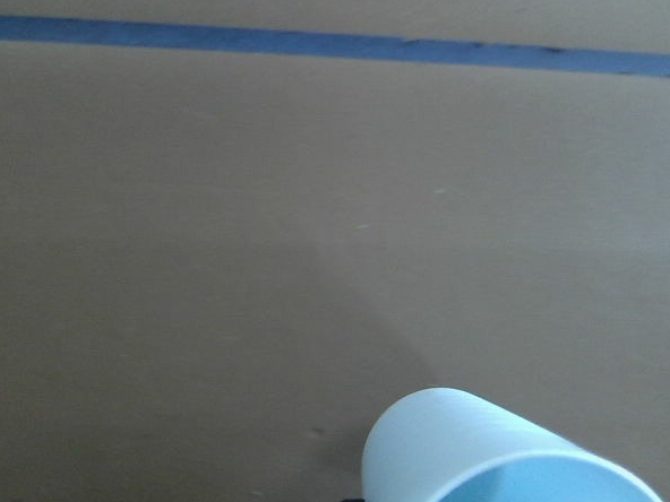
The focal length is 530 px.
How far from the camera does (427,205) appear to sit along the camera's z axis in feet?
0.702

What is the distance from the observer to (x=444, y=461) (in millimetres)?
165

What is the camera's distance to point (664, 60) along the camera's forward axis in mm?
220

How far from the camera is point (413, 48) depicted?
213 millimetres

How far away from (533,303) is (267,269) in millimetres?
110

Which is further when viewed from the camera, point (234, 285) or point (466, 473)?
point (234, 285)

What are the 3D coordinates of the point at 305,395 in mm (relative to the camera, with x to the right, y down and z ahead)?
(-12, 58, 212)

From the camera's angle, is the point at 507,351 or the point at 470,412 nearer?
the point at 470,412

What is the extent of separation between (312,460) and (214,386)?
50 millimetres

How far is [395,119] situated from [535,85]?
6.0 cm

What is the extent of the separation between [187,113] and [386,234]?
0.303ft

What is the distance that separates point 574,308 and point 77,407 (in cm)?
20.4

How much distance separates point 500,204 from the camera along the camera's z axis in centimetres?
21.6

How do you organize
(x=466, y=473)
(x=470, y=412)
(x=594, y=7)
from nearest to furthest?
(x=466, y=473) → (x=470, y=412) → (x=594, y=7)

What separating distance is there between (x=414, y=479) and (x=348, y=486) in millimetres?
61

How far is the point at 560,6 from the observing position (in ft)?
0.708

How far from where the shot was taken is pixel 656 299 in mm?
221

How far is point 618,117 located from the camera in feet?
0.718

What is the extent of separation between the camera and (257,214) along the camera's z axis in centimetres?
21.0

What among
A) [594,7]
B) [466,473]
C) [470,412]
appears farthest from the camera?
[594,7]

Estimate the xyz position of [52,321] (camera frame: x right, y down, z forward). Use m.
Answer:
(-0.110, 0.028, 0.204)

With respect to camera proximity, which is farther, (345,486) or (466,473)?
(345,486)

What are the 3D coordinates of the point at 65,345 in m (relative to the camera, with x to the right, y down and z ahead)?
(-0.105, 0.037, 0.205)
